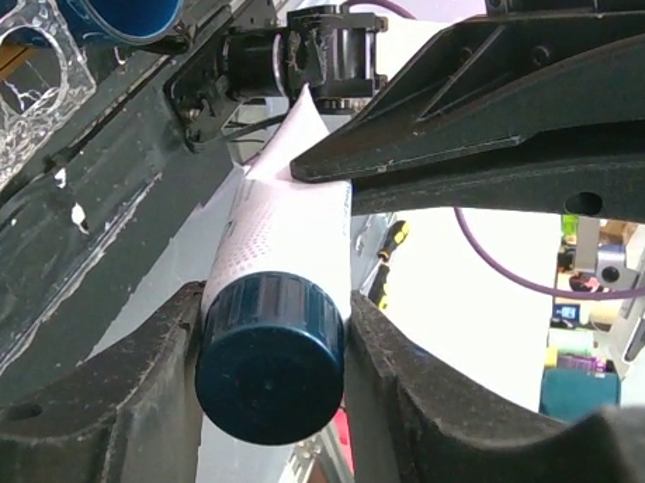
Operator: The spot at (117, 68) vs the spot at (498, 167), which is nearer the lens?
1: the spot at (117, 68)
2: the spot at (498, 167)
Robot: 2
Operator: What is the depth value of the spot at (85, 166)?
1: 41.6 cm
2: 89.2 cm
Robot: 1
Operator: Tell me the distance from the viewpoint to the spot at (200, 225).
1: 38.5 cm
2: 27.1 cm
3: 19.1 cm
4: 54.6 cm
Robot: 4
Operator: Estimate depth: the spot at (170, 214).
1: 50.5 cm
2: 99.5 cm
3: 196.0 cm
4: 385.9 cm
Robot: 1
